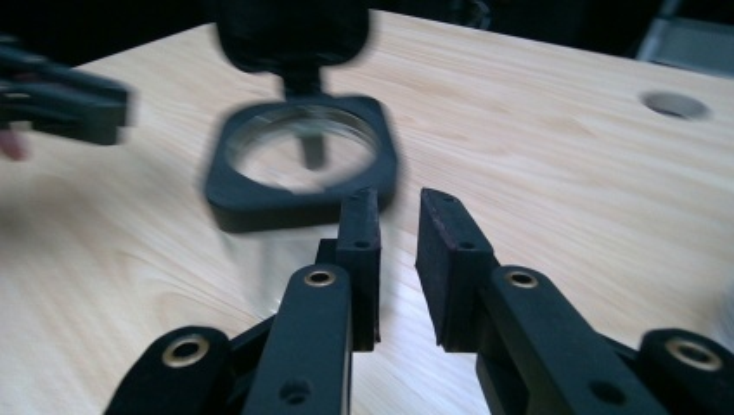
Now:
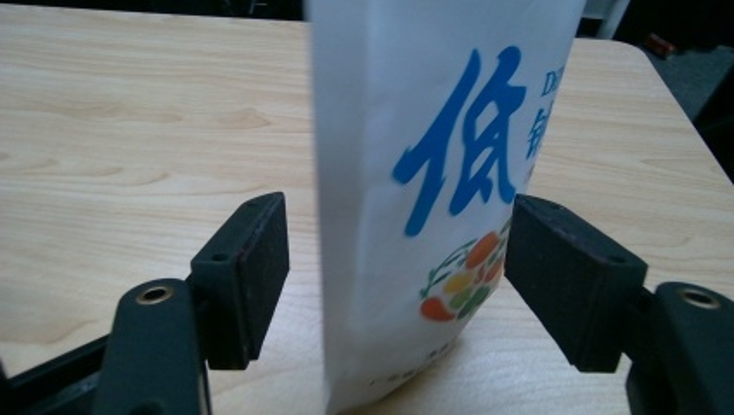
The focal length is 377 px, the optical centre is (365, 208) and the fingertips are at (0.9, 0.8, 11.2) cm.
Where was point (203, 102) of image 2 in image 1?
[524, 104]
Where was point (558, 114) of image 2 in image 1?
out of view
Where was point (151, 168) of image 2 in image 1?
[489, 143]
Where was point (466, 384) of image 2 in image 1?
out of view
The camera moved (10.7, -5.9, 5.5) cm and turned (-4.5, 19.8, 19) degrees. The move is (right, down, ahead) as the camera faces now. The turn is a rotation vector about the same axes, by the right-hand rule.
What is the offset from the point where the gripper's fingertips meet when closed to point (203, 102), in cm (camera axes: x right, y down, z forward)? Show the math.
Match in image 1: (524, 104)
Lens distortion: small
Corrected for the turn = (524, 104) rotated by (4.5, -19.8, -19) degrees = (345, 55)
Shift in x = 345 - 203 = 142 px
Pixels from centre = 345 - 365 = -20 px
Depth = (focal length × move right - pixels from centre × move ahead) / shift = (377 × 10.7 - (-20) × 5.5) / 142 = (4033.9 - (-110)) / 142 = 4143.9 / 142 = 29.2 cm
Right of the camera = (x - centre x) × depth / focal length = (203 - 365) × 29.2 / 377 = -12.5 cm
Down from the camera = (y - centre y) × depth / focal length = (102 - 208) × 29.2 / 377 = -8.2 cm
Offset = (right, down, depth) - fingertips = (-12.5, -8.2, 29.2) - (0.9, 0.8, 11.2) = (-13.4, -9.0, 18.0) cm
Between the fingers? no
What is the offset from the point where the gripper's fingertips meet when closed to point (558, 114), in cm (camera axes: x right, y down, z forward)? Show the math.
Match in image 1: out of view, so can't triangulate
Depth ≈ 26.9 cm
Right of the camera ≈ 13.9 cm
Down from the camera ≈ -6.8 cm
Offset = (right, down, depth) - fingertips = (13.9, -6.8, 26.9) - (0.9, 0.8, 11.2) = (13.0, -7.6, 15.7) cm
Between the fingers? no
